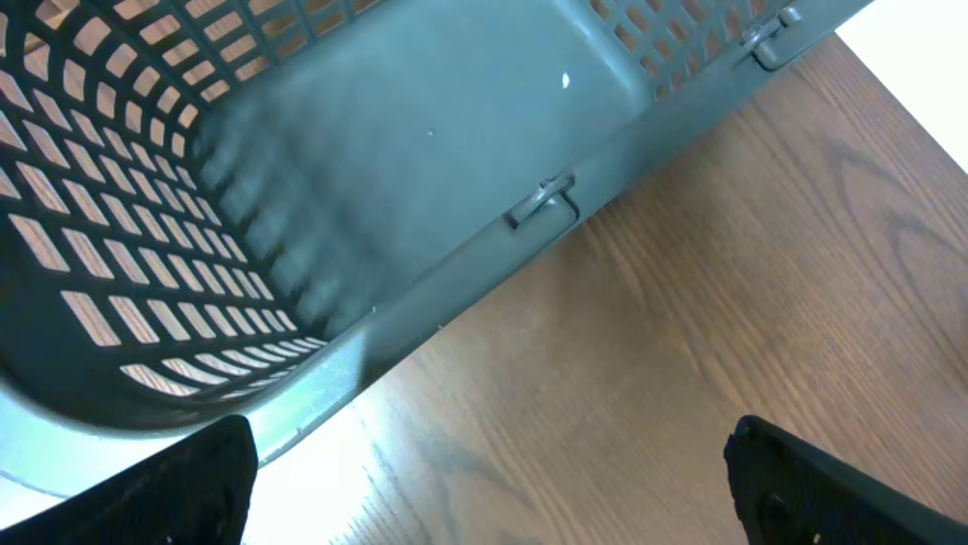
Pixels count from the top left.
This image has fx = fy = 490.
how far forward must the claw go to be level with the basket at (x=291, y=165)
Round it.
~14 inches
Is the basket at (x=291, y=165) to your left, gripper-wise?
yep
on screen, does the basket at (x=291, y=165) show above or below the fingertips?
above
